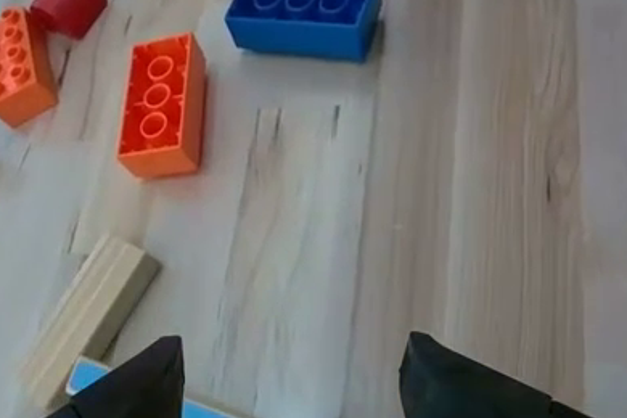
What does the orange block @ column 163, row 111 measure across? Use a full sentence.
The span of the orange block @ column 163, row 111 from edge to edge is 37 millimeters.
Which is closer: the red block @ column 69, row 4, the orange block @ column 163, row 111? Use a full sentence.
Looking at the red block @ column 69, row 4 and the orange block @ column 163, row 111, what sits nearer the lens is the orange block.
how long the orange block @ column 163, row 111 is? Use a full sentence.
Along its longest axis, the orange block @ column 163, row 111 measures 68 millimeters.
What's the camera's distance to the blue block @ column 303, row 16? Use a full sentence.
The depth at the blue block @ column 303, row 16 is 230 millimeters.
